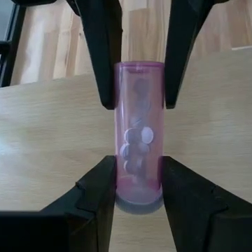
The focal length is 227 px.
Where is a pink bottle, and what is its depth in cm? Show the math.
Pixel: (139, 133)
Edge pixels: (139, 61), (139, 213)
Span in the image = 213 − 61 = 152 px
Real span ≈ 6.5 cm
Distance = focal length × real span / span in the image = 227 × 6.5 / 152 = 9.7 cm
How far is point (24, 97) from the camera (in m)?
0.235
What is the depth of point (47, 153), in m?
0.207
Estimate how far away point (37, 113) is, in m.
0.224
